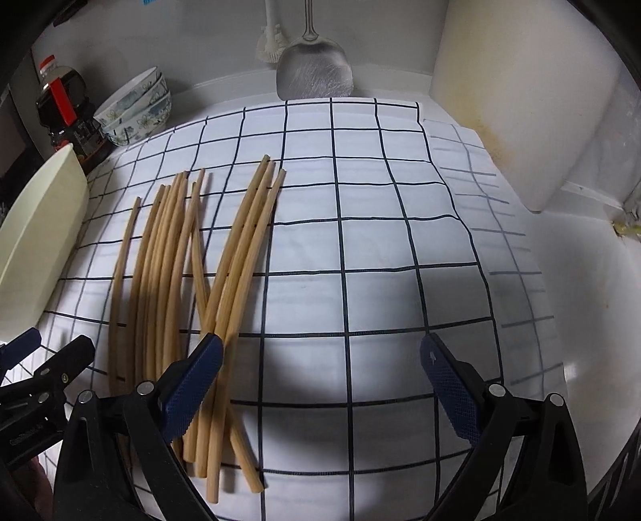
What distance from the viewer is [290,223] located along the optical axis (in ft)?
0.540

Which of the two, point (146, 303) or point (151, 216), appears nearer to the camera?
point (146, 303)

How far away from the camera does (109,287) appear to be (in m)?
0.145

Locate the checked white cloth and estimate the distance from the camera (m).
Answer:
(380, 256), 0.150 m

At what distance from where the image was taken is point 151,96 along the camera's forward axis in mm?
194

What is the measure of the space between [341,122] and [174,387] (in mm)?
247

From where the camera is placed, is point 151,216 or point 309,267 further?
point 151,216

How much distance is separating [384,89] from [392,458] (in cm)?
43.5

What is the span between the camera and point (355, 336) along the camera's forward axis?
0.129 m

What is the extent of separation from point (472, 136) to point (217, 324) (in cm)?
30.3

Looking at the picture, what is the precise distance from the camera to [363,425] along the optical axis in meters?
0.106

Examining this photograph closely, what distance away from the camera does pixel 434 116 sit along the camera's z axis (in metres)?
0.261

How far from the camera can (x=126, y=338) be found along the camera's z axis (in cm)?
12.4

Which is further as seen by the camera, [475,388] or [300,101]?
[300,101]

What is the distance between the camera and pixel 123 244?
161mm

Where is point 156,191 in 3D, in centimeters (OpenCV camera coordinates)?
(-16.2, -8.1, 19.3)

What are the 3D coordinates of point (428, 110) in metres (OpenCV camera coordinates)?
(0.150, -0.231, 0.269)
